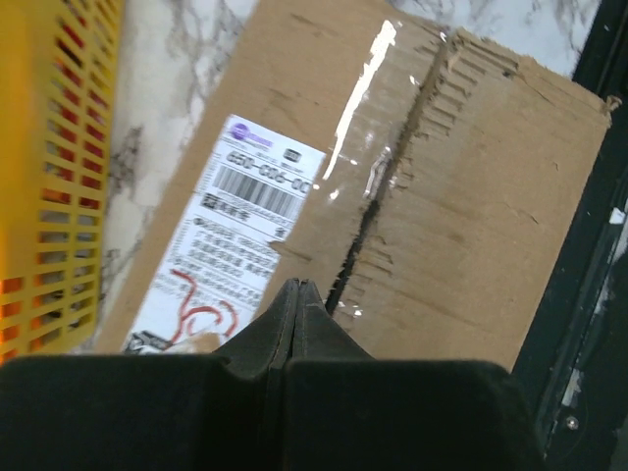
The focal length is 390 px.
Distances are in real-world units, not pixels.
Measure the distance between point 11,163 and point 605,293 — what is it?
496mm

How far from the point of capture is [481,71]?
0.18 meters

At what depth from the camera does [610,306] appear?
1.218 ft

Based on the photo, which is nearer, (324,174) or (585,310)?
(324,174)

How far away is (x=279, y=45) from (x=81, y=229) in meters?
0.23

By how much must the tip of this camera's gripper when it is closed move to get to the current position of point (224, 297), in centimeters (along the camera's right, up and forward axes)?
(-3.7, -0.8, 3.0)

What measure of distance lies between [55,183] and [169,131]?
12.6cm

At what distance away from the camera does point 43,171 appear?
0.845 feet

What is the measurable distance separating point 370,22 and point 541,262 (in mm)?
142

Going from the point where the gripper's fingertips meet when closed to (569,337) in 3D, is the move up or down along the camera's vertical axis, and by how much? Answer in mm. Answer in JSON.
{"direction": "down", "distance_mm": 76}

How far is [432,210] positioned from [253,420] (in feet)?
0.49

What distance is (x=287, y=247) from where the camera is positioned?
18.2 centimetres

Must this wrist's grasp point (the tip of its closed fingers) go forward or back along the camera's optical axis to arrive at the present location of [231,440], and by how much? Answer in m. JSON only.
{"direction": "back", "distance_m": 0.101}

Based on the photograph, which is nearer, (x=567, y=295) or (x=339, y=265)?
(x=339, y=265)

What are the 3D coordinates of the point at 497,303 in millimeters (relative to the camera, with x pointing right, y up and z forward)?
(86, -30, 182)

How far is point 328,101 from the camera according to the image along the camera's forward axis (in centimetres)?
18.4

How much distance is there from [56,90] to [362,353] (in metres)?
0.30

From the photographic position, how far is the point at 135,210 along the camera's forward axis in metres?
0.37

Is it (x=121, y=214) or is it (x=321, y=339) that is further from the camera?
(x=121, y=214)

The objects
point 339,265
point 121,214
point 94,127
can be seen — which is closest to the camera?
point 339,265

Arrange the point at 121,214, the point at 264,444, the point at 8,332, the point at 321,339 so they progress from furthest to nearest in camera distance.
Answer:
the point at 121,214 → the point at 8,332 → the point at 321,339 → the point at 264,444

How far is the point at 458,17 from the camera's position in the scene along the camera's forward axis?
0.38 m

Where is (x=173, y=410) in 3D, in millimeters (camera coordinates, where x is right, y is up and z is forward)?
(-12, -14, 31)

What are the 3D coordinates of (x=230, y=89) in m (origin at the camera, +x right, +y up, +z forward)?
(-0.042, 0.073, 0.185)

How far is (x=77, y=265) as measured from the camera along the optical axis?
310mm

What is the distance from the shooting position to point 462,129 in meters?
0.18

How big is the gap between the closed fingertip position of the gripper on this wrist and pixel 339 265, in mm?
37
